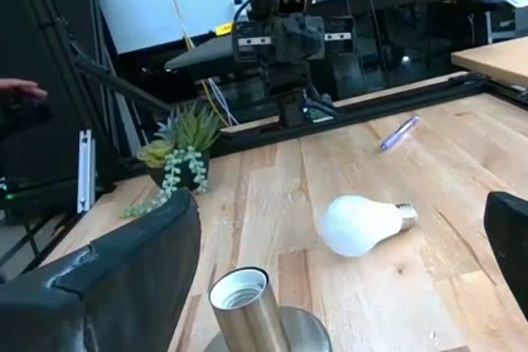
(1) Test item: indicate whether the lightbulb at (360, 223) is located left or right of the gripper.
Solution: Right.
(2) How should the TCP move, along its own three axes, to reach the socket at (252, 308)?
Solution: Left 4.2 cm / down 11.7 cm / forward 9.0 cm.
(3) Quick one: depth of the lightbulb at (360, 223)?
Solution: 38.1 cm.
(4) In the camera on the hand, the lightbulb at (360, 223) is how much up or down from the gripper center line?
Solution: Down 15.1 cm.
